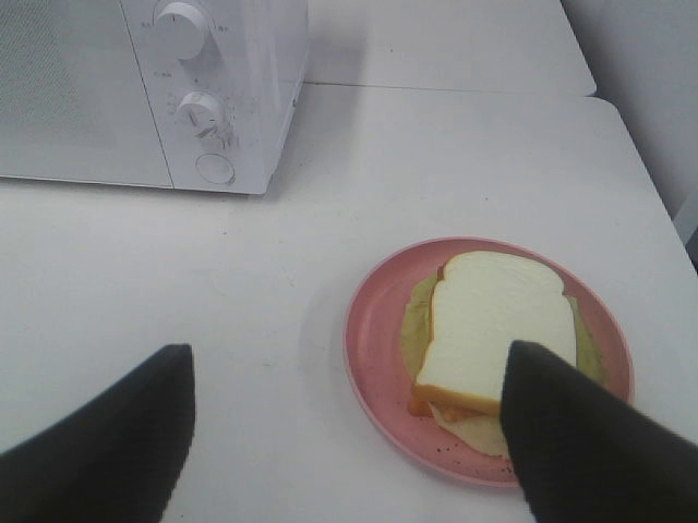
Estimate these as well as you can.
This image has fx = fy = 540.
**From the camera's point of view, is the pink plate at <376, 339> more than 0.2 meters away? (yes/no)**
yes

